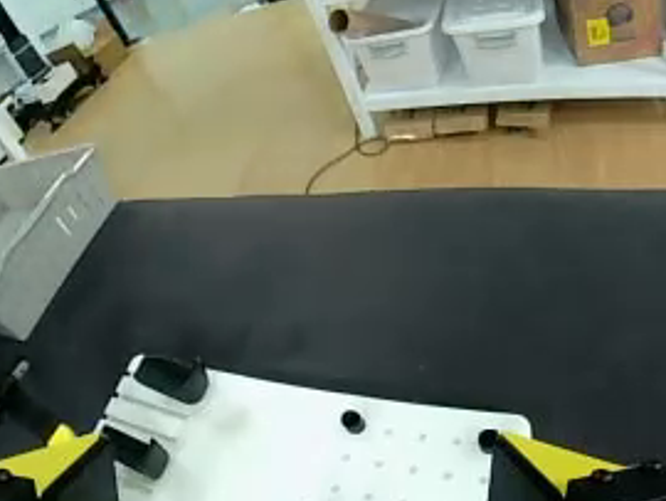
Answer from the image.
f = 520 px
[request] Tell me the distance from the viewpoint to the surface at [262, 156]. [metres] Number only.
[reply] 2.03
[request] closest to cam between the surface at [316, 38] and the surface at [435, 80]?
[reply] surface at [435, 80]
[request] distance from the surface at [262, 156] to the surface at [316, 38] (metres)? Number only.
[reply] 1.05
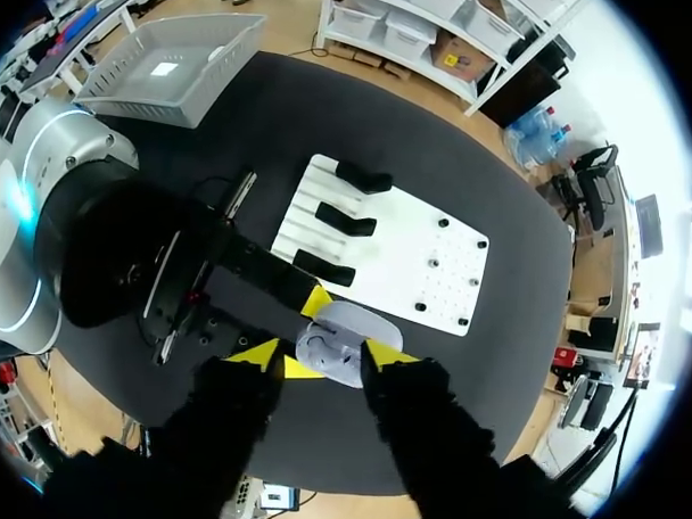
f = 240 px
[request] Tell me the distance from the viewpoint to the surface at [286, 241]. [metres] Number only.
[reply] 0.27
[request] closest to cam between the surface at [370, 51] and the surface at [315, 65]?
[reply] surface at [315, 65]
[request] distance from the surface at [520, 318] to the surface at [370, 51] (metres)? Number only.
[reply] 1.74
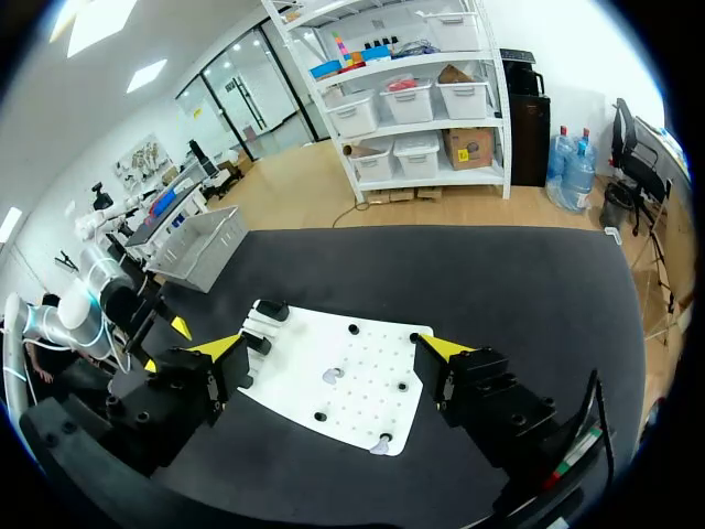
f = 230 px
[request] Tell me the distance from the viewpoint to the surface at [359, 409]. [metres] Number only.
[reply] 0.22
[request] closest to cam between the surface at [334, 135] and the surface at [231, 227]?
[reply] surface at [231, 227]
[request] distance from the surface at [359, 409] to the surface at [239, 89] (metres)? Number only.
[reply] 4.56
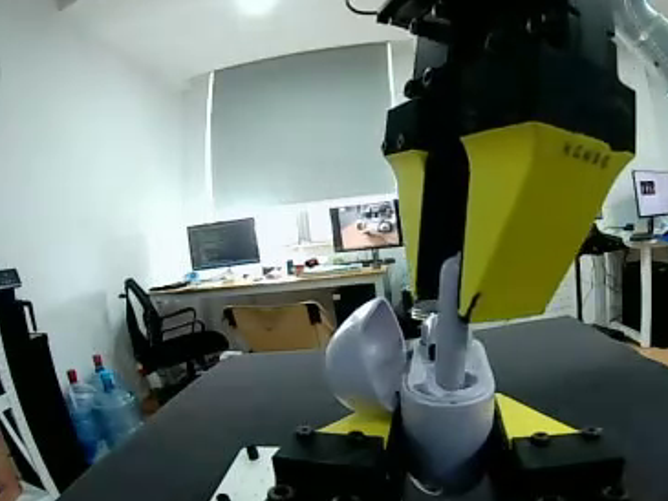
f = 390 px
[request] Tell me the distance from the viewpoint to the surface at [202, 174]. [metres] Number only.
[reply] 3.15
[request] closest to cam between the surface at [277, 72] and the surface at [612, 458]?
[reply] surface at [612, 458]
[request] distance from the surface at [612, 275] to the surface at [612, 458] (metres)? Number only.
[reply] 2.93
